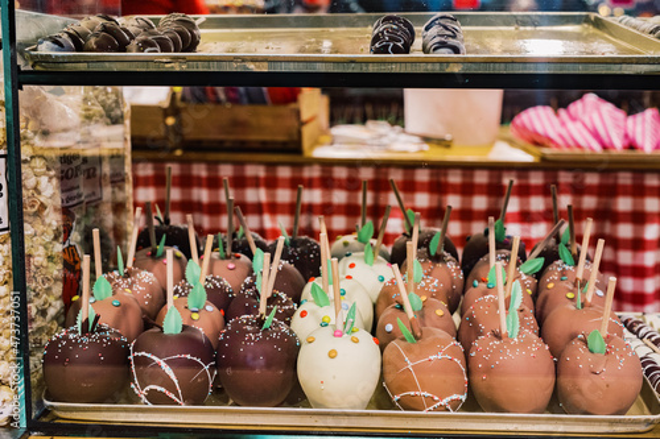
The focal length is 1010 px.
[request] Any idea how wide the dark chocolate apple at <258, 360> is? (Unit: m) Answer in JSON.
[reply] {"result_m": 0.074}
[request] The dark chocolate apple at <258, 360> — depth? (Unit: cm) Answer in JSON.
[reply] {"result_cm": 93.0}
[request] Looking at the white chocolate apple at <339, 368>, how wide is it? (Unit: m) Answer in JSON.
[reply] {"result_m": 0.075}
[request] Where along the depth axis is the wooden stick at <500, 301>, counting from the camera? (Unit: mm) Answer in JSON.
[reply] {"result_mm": 920}
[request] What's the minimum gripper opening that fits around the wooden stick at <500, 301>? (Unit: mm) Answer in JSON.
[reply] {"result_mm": 5}
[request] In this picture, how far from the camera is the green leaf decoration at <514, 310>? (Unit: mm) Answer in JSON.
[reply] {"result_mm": 946}
